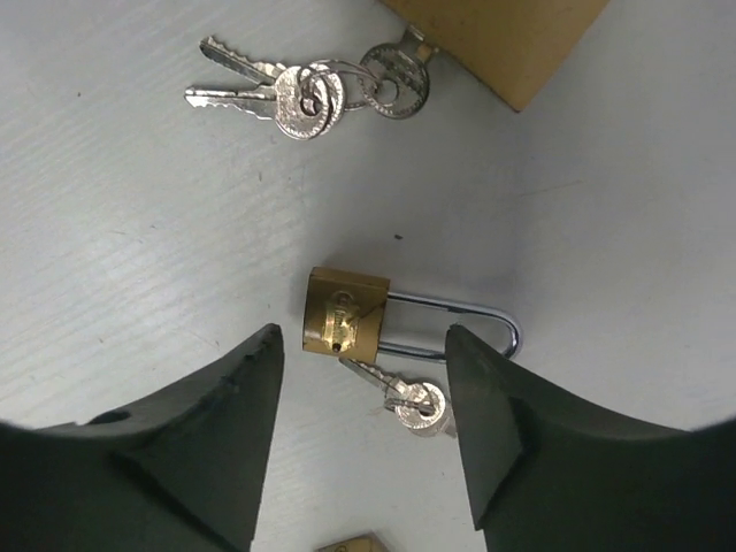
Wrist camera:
1. Do you think the spot at (377, 396) or the spot at (436, 200) is closer to the camera?
1: the spot at (377, 396)
2: the spot at (436, 200)
2
2. depth of the spot at (661, 122)
1: 19.8 in
2: 4.8 in
3: 2.4 in
4: 9.7 in
2
3. Which is more close to camera, the spot at (324, 536) or the spot at (710, 45)?
1: the spot at (710, 45)
2: the spot at (324, 536)
1
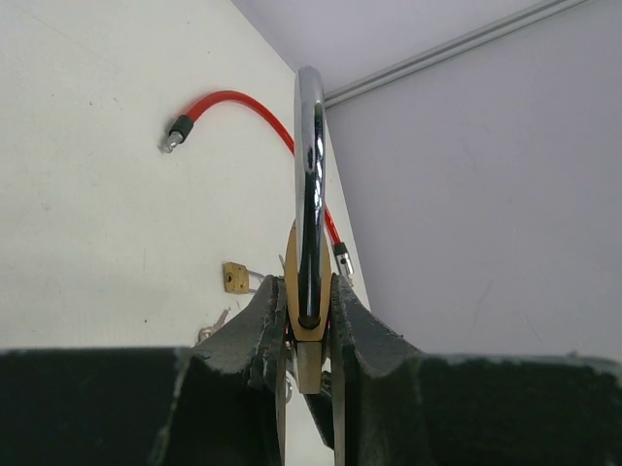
4. Do you think the spot at (194, 358) or the spot at (344, 29) is closer to the camera?
1: the spot at (344, 29)
2: the spot at (194, 358)
2
5. depth of the spot at (294, 44)
1: 7.9 in
2: 28.7 in
3: 15.1 in
4: 4.2 in
2
6. Which is more close to camera, the spot at (230, 433) or the spot at (253, 189)?
1: the spot at (253, 189)
2: the spot at (230, 433)
2
